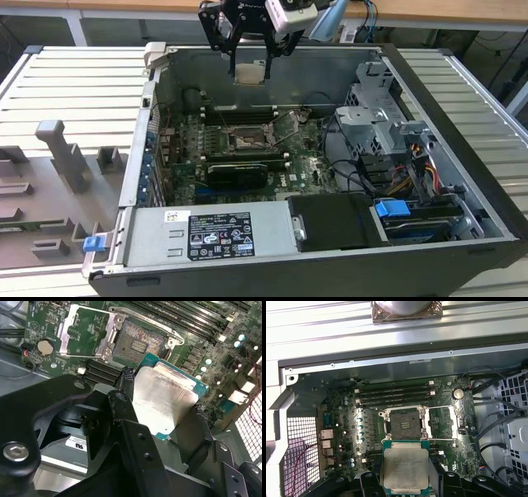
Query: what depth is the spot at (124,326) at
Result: 29.4 cm
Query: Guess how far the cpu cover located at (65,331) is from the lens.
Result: 30.8 cm
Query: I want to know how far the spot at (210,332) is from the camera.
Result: 28.9 cm
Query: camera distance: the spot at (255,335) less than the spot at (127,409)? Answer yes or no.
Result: no
